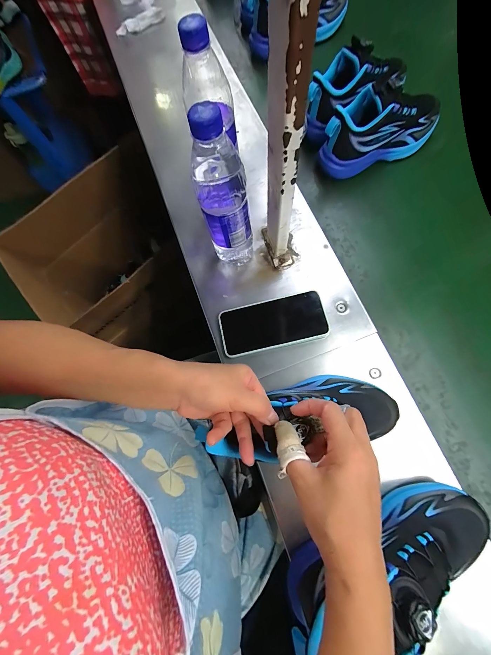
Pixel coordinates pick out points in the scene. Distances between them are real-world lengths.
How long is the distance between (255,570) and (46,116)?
1.612 m

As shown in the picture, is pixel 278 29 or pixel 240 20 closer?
pixel 278 29

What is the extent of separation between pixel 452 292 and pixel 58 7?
121.7 cm

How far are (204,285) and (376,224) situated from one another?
0.325m

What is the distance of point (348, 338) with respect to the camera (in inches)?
15.68

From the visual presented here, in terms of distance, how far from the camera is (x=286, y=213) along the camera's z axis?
340mm

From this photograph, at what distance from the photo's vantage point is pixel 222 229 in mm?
340

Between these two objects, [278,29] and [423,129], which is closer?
[278,29]

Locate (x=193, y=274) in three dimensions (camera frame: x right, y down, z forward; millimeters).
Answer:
(-89, -92, 452)

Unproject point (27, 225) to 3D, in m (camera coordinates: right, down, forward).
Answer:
(-0.598, -0.279, 0.718)

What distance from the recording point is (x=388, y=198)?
47.5cm

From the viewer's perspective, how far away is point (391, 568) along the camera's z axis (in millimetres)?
242

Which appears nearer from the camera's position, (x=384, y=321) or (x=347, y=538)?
(x=347, y=538)

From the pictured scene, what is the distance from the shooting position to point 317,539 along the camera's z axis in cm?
18.8

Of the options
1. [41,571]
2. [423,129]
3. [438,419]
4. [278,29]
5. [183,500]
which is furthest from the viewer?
[423,129]

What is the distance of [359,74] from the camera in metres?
0.429

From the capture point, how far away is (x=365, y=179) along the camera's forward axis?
488mm

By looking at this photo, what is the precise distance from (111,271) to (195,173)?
0.915 meters

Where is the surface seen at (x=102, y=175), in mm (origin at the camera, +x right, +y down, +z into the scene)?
(-421, -448, 773)

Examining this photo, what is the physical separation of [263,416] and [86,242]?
93.9 cm

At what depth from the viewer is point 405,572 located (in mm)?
243

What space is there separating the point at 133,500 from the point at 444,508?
326 millimetres

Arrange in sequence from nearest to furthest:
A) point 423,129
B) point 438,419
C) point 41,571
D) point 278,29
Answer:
1. point 41,571
2. point 278,29
3. point 438,419
4. point 423,129
